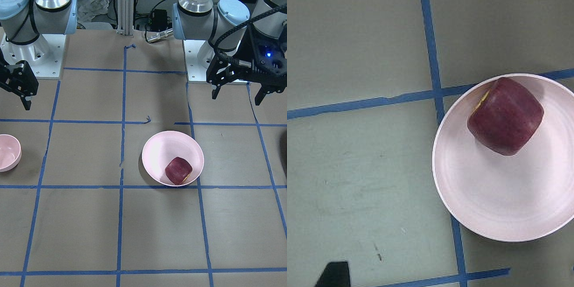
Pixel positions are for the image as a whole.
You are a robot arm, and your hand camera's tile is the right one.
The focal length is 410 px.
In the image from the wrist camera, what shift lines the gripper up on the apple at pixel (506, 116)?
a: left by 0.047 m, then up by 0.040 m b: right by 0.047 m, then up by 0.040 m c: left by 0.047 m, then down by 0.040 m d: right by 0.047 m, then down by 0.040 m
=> b
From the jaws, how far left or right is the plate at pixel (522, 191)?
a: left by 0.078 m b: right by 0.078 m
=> b
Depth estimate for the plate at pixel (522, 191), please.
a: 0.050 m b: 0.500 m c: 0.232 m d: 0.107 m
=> b
